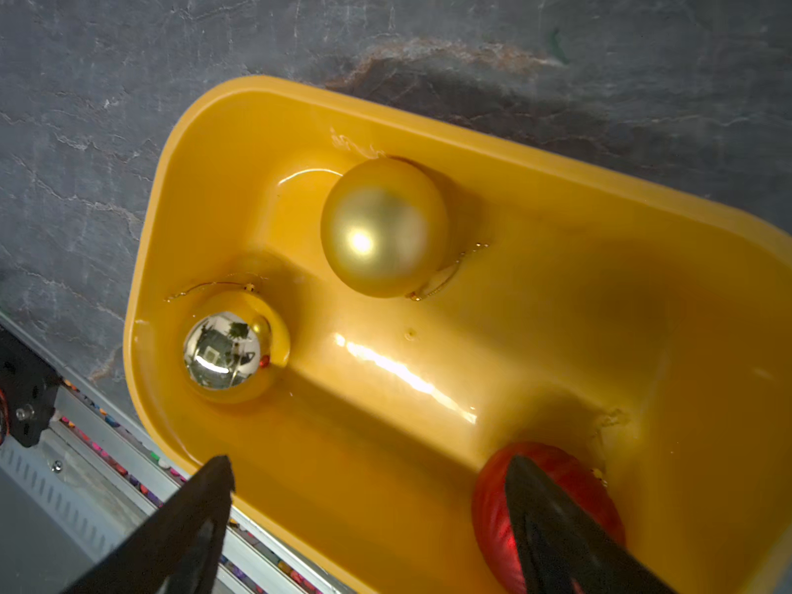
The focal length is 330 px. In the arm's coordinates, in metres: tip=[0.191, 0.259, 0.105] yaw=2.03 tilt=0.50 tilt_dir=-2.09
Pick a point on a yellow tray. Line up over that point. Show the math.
Yellow tray: pixel (557, 334)
Spot straight below the gripper: (418, 378)
Error right in the picture ≈ 0.068 m
Error up in the picture ≈ 0.027 m
Picture right, in the arm's axes = (cos(yaw), sin(yaw)) = (cos(2.03), sin(2.03)) = (-0.443, 0.896)
Picture up, in the arm's axes = (-sin(yaw), cos(yaw)) = (-0.896, -0.443)
Move = error right × picture right + error up × picture up = 0.068 × (-0.443, 0.896) + 0.027 × (-0.896, -0.443) = (-0.054, 0.049) m
Target = tip + move = (0.191, 0.259) + (-0.054, 0.049) = (0.137, 0.308) m
Length of the move = √((-0.054)² + 0.049²) = 0.073 m
Lined up before the move (within 0.02 m)? 0.073 ≥ 0.02, so no
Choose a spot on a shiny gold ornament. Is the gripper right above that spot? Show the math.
Shiny gold ornament: pixel (228, 349)
Spot straight below the gripper: (418, 378)
Error right in the picture ≈ -0.090 m
Error up in the picture ≈ 0.018 m
Picture right, in the arm's axes = (cos(yaw), sin(yaw)) = (cos(2.03), sin(2.03)) = (-0.443, 0.896)
Picture up, in the arm's axes = (-sin(yaw), cos(yaw)) = (-0.896, -0.443)
Move = error right × picture right + error up × picture up = -0.090 × (-0.443, 0.896) + 0.018 × (-0.896, -0.443) = (0.024, -0.089) m
Target = tip + move = (0.191, 0.259) + (0.024, -0.089) = (0.215, 0.170) m
Length of the move = √(0.024² + (-0.089)²) = 0.092 m
Lined up (within 0.02 m)? 0.092 ≥ 0.02, so no
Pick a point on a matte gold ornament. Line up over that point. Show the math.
Matte gold ornament: pixel (385, 226)
Spot straight below the gripper: (418, 378)
Error right in the picture ≈ -0.007 m
Error up in the picture ≈ 0.072 m
Picture right, in the arm's axes = (cos(yaw), sin(yaw)) = (cos(2.03), sin(2.03)) = (-0.443, 0.896)
Picture up, in the arm's axes = (-sin(yaw), cos(yaw)) = (-0.896, -0.443)
Move = error right × picture right + error up × picture up = -0.007 × (-0.443, 0.896) + 0.072 × (-0.896, -0.443) = (-0.061, -0.038) m
Target = tip + move = (0.191, 0.259) + (-0.061, -0.038) = (0.130, 0.221) m
Length of the move = √((-0.061)² + (-0.038)²) = 0.072 m
Lined up before the move (within 0.02 m)? 0.072 ≥ 0.02, so no
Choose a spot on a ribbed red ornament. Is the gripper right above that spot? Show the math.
Ribbed red ornament: pixel (493, 506)
Spot straight below the gripper: (418, 378)
Error right in the picture ≈ 0.039 m
Error up in the picture ≈ -0.037 m
Picture right, in the arm's axes = (cos(yaw), sin(yaw)) = (cos(2.03), sin(2.03)) = (-0.443, 0.896)
Picture up, in the arm's axes = (-sin(yaw), cos(yaw)) = (-0.896, -0.443)
Move = error right × picture right + error up × picture up = 0.039 × (-0.443, 0.896) + (-0.037) × (-0.896, -0.443) = (0.016, 0.051) m
Target = tip + move = (0.191, 0.259) + (0.016, 0.051) = (0.207, 0.310) m
Length of the move = √(0.016² + 0.051²) = 0.053 m
Lined up (within 0.02 m)? 0.053 ≥ 0.02, so no
